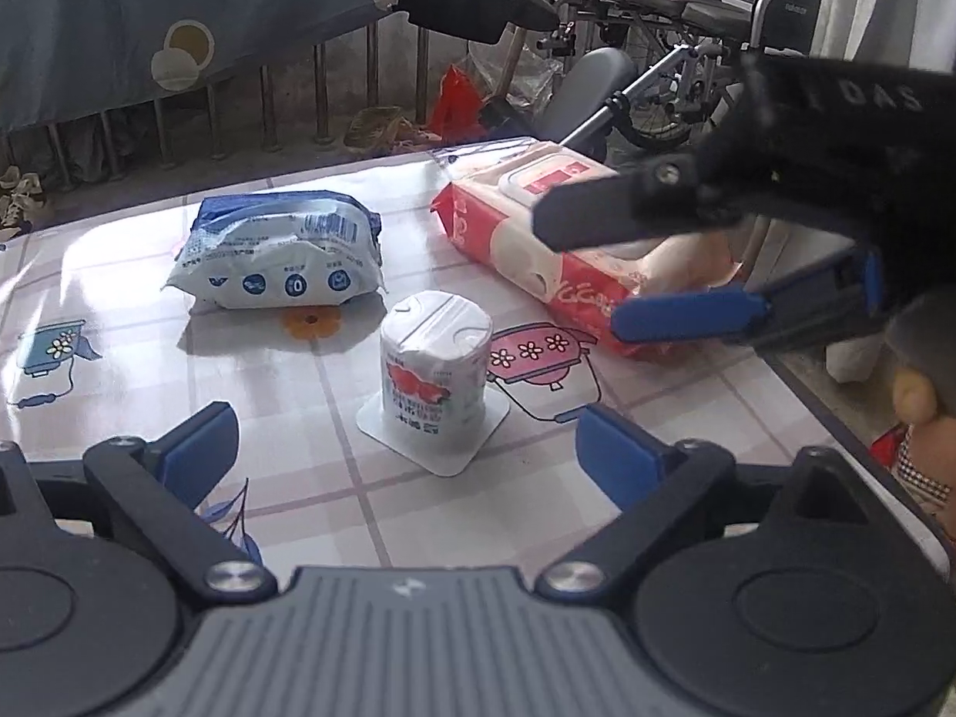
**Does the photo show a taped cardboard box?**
nope

**Point to the blue-and-white soft pack, then give the depth in centimetres.**
<279, 256>, 32.7 centimetres

